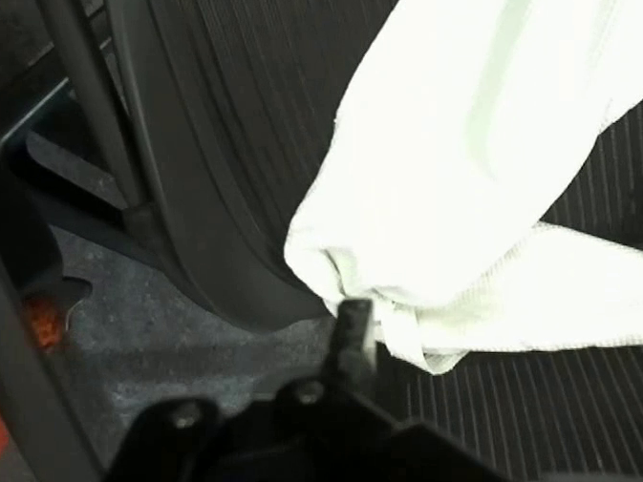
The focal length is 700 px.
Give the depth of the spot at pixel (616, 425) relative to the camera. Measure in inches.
17.0
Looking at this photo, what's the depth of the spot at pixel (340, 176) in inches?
19.8
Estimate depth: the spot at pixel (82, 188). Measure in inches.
41.5
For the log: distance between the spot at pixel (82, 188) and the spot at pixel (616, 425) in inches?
32.9
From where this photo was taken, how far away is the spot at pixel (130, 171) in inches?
19.6
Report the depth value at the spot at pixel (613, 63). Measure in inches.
17.4
